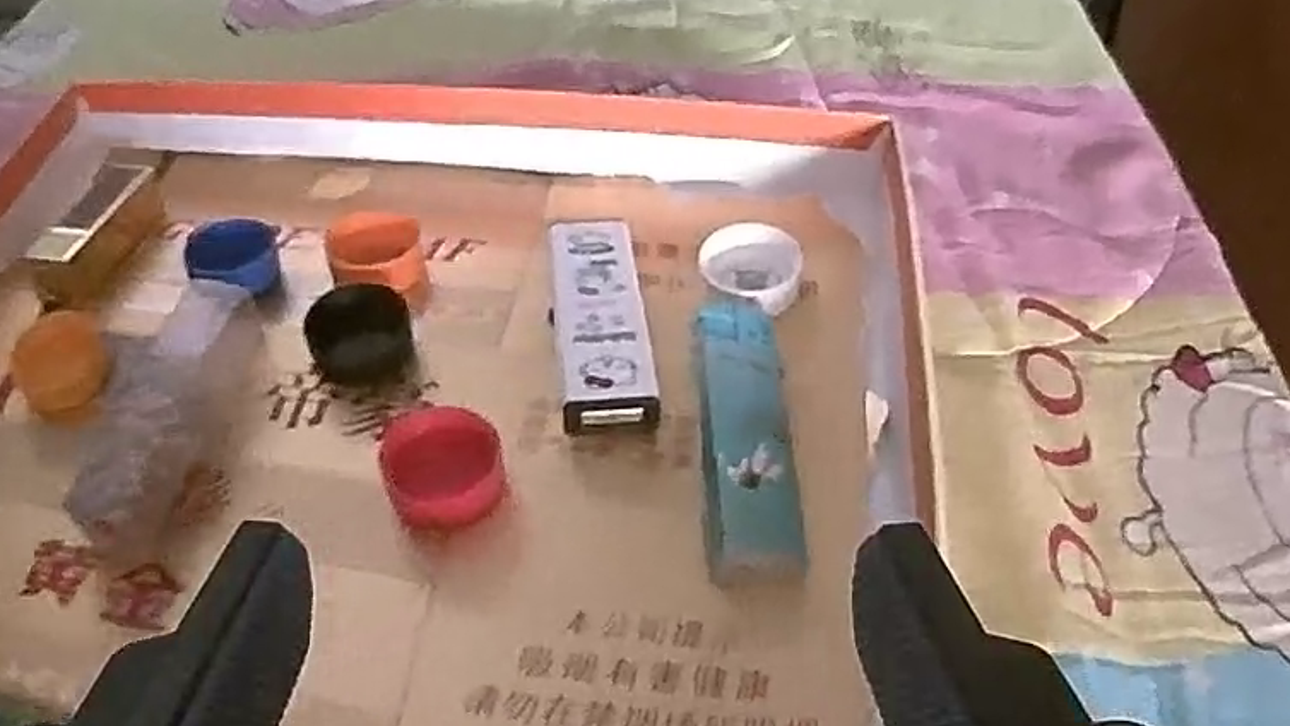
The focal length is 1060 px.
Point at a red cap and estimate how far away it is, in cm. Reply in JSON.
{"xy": [442, 456], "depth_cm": 25.7}
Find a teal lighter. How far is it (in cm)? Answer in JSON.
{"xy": [757, 541], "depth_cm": 23.7}
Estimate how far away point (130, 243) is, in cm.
33.2
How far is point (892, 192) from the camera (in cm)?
31.1
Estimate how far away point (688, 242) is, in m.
0.330
